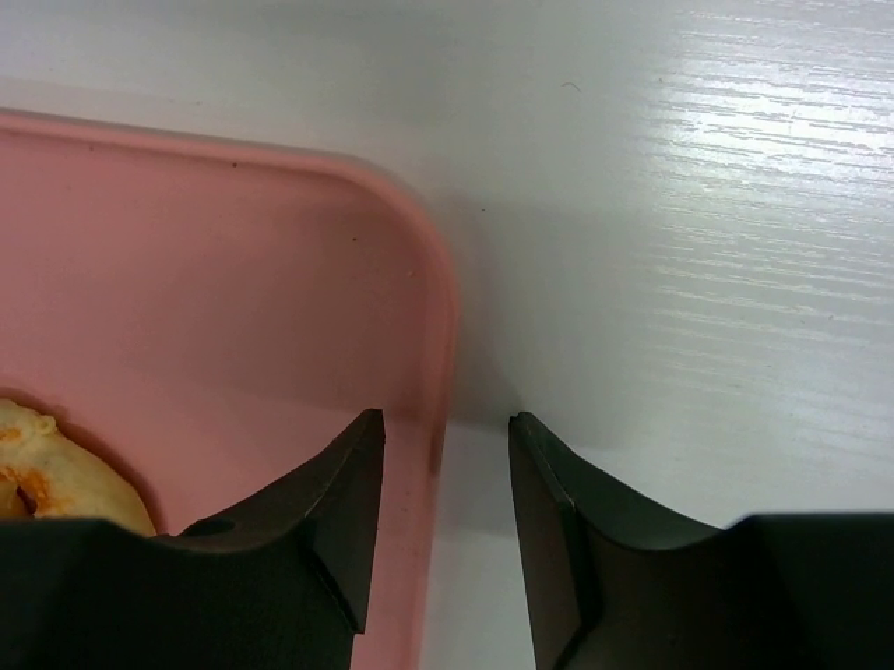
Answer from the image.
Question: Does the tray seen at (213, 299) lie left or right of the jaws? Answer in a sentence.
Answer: In the photo, the tray seen at (213, 299) is found to the left of the gripper.

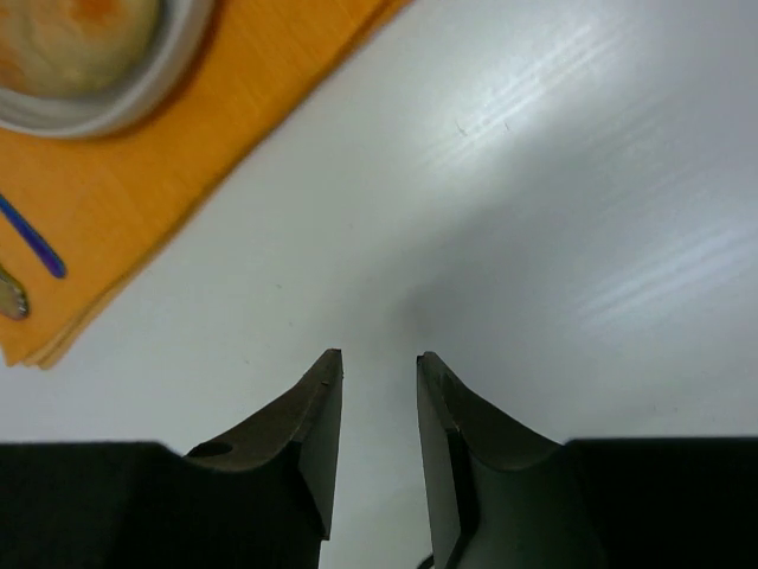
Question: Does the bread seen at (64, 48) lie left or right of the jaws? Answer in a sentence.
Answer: In the photo, the bread seen at (64, 48) is found to the left of the gripper.

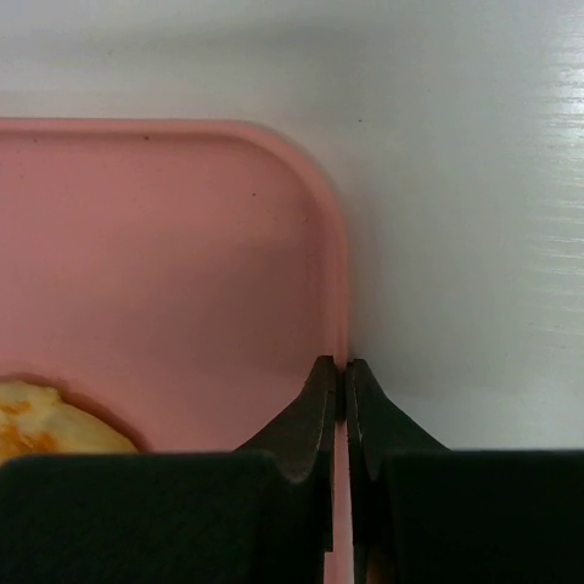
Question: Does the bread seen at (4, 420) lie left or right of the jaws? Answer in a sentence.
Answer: In the photo, the bread seen at (4, 420) is found to the left of the gripper.

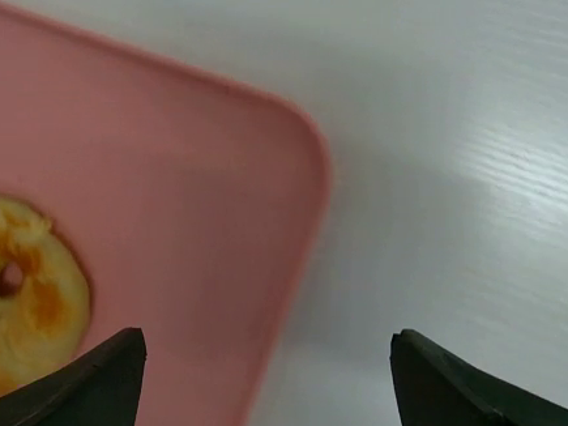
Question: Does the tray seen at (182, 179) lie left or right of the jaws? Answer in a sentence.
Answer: In the photo, the tray seen at (182, 179) is found to the left of the gripper.

